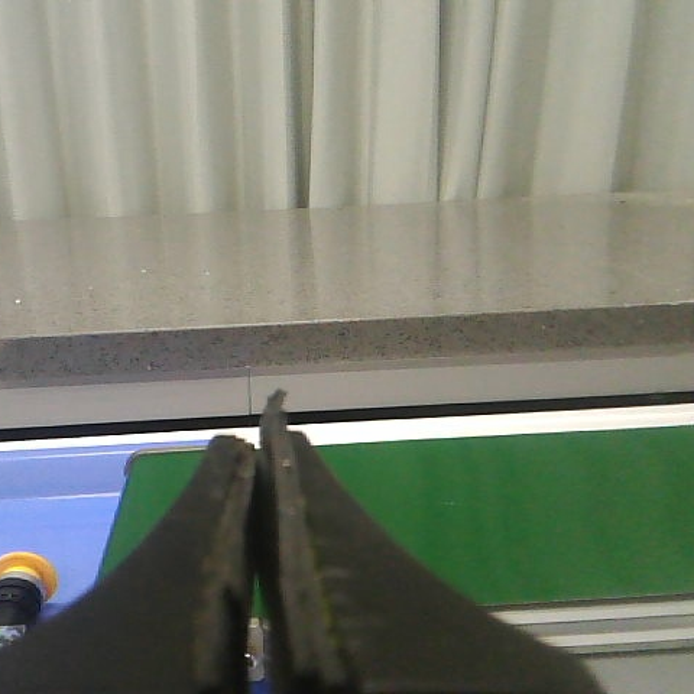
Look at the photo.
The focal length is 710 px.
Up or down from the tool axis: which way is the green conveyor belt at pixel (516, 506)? down
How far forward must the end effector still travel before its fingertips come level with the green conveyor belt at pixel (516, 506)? ~21.8 cm
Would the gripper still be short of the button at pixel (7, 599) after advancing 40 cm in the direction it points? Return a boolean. false
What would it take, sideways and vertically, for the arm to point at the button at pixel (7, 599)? left: 12.9 cm and down: 20.1 cm
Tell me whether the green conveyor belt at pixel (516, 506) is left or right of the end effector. right
